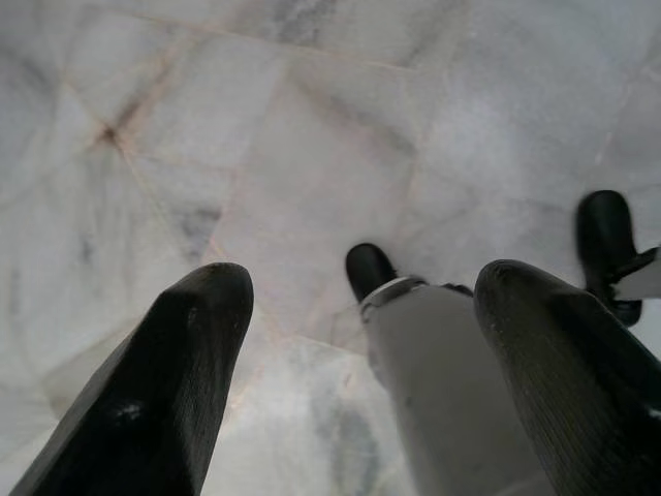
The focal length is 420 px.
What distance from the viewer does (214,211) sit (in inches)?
27.76

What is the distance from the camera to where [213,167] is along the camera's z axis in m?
0.706

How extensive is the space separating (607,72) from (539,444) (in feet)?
2.367

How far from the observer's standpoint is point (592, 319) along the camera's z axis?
2.61 inches

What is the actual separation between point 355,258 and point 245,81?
349 millimetres

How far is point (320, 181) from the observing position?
0.674m

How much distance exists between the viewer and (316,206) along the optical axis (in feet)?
2.214

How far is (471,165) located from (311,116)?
0.264 metres

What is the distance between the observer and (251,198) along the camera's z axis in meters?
0.694

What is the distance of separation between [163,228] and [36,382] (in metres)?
0.379

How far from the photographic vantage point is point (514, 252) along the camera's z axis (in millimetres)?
638

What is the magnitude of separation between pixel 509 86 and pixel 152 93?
1.934ft

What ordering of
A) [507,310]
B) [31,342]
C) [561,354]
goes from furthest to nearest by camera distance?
1. [31,342]
2. [507,310]
3. [561,354]

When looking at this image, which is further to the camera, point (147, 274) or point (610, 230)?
point (147, 274)

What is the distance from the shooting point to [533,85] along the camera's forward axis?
63.2 cm

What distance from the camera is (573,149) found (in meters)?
0.628

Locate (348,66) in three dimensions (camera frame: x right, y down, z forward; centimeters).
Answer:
(2.5, -28.7, 66.7)

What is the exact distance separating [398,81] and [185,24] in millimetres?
380

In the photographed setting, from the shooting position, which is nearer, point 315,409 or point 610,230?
point 610,230

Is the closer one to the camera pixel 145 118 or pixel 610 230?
pixel 610 230

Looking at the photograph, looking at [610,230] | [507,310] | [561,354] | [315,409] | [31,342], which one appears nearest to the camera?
[561,354]

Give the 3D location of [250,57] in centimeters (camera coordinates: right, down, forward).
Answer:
(-13.7, -31.5, 69.4)

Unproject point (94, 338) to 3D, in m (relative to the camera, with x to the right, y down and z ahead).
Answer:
(-0.424, 0.162, 0.743)
